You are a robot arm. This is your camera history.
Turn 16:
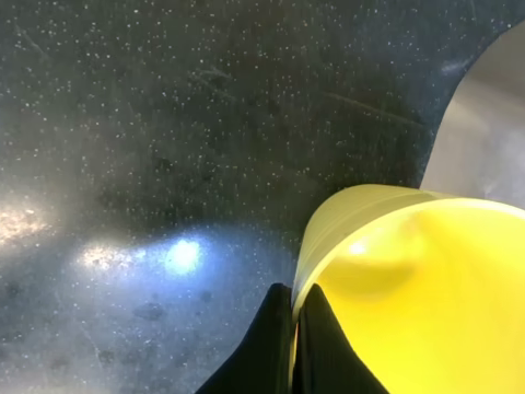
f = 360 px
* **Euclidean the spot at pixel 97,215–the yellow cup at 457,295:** 14.1 cm
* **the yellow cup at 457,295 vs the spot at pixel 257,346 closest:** the spot at pixel 257,346
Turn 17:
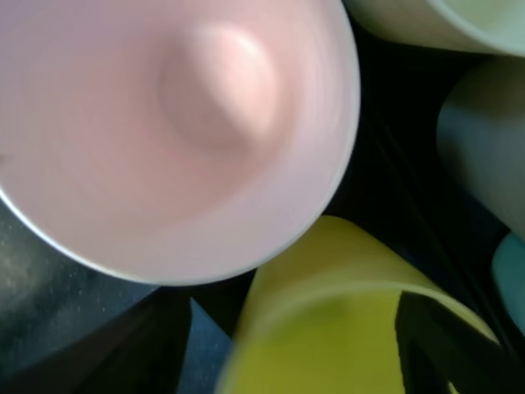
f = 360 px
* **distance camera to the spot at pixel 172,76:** 12.8 cm
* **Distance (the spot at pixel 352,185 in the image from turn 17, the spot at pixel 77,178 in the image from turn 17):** 10.4 cm
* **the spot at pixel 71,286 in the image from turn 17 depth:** 16.8 cm
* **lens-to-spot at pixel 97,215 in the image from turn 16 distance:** 13.3 cm
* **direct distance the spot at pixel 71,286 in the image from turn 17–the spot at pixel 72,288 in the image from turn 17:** 0.1 cm
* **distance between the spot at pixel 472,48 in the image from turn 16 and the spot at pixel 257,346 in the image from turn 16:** 16.3 cm
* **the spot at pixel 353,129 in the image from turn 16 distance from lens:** 15.3 cm
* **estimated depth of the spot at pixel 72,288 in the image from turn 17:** 16.9 cm
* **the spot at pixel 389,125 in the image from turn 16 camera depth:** 15.6 cm
